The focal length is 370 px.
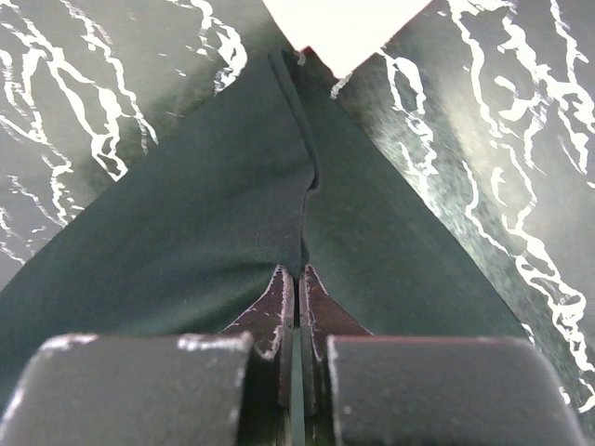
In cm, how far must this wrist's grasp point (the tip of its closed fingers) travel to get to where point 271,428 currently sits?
8.9

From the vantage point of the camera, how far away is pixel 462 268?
297 millimetres

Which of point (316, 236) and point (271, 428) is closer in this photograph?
point (271, 428)

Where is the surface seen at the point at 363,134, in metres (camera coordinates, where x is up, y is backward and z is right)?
(0.068, -0.268, 0.046)

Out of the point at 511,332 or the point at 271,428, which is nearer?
the point at 271,428

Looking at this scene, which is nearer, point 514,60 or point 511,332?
point 514,60

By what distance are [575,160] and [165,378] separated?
0.32 meters

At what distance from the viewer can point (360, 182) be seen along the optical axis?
0.921ft

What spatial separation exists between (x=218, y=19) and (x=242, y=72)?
0.04 m

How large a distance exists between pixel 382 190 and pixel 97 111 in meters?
0.23

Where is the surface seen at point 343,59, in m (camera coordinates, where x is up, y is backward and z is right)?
(0.111, -0.240, 0.028)

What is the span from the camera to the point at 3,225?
330mm

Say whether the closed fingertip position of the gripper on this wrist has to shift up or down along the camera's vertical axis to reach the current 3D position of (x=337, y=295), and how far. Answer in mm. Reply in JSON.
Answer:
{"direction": "down", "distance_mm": 40}

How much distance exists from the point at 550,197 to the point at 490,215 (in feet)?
0.14

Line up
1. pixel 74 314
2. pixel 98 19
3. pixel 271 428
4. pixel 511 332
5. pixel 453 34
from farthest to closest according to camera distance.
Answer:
pixel 511 332 → pixel 74 314 → pixel 98 19 → pixel 453 34 → pixel 271 428

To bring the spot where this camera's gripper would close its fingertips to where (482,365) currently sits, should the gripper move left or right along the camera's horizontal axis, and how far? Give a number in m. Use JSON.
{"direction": "right", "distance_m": 0.018}

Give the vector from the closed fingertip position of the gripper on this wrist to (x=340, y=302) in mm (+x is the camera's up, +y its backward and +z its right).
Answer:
(-47, -169, 36)

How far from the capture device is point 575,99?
0.807 feet

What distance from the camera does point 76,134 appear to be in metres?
0.29

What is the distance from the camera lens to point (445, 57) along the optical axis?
0.805ft

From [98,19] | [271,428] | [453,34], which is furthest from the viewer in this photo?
[98,19]

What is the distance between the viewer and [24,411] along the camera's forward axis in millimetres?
31

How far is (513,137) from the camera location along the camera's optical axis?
25.9 centimetres

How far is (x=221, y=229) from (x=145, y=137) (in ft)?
0.34

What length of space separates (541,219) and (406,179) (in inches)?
4.28

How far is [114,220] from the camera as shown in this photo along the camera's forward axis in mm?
277

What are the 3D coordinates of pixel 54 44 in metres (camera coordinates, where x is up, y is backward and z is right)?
(0.137, -0.269, -0.185)
